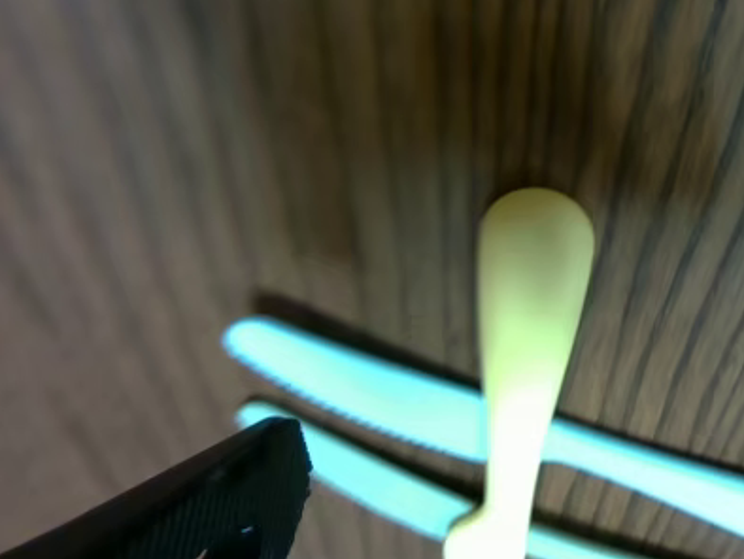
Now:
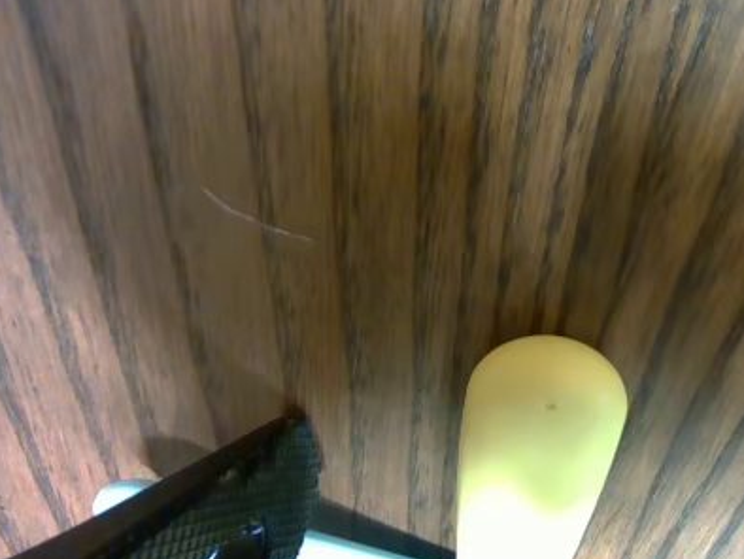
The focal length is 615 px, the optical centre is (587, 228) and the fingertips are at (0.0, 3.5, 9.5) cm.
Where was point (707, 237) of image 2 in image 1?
[638, 109]
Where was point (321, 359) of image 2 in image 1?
[376, 218]
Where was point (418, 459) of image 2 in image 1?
[450, 301]
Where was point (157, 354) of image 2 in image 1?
[263, 220]
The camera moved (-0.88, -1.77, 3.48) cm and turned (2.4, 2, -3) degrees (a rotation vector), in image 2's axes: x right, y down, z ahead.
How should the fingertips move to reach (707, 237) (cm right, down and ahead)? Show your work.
Match in image 1: (638, 109)
Lens distortion: small
Without the rotation = (638, 109) rotated by (-2.4, -2, 3) degrees = (622, 138)
Disparity in y = 138 - 237 = -99 px
Pixels from centre = 138 - 228 = -90 px
Depth = (focal length * move down - pixels from centre * move ahead) / disparity = (615 * (-1.77) - (-90) * 3.48) / (-99) = (-1088.55 - (-313.2)) / (-99) = -775.35 / (-99) = 7.8 cm
Right of the camera = (x - centre x) * depth / focal length = (707 - 587) * 7.8 / 615 = 1.5 cm
Down from the camera = (y - centre y) * depth / focal length = (237 - 228) * 7.8 / 615 = 0.1 cm
From the fingertips = (right, down, depth) - fingertips = (1.5, 0.1, 7.8) - (0.0, 3.5, 9.5) = (1.5, -3.4, -1.7) cm
Between the fingers? no
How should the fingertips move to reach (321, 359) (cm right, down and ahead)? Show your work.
Match in image 1: (376, 218)
Lens distortion: small
Without the rotation = (376, 218) rotated by (-2.4, -2, 3) degrees = (352, 232)
Disparity in y = 232 - 359 = -127 px
Pixels from centre = 232 - 228 = 4 px
Depth = (focal length * move down - pixels from centre * move ahead) / disparity = (615 * (-1.77) - 4 * 3.48) / (-127) = (-1088.55 - 13.92) / (-127) = -1102.47 / (-127) = 8.7 cm
Right of the camera = (x - centre x) * depth / focal length = (321 - 587) * 8.7 / 615 = -3.8 cm
Down from the camera = (y - centre y) * depth / focal length = (359 - 228) * 8.7 / 615 = 1.9 cm
From the fingertips = (right, down, depth) - fingertips = (-3.8, 1.9, 8.7) - (0.0, 3.5, 9.5) = (-3.8, -1.6, -0.8) cm
Between the fingers? maybe
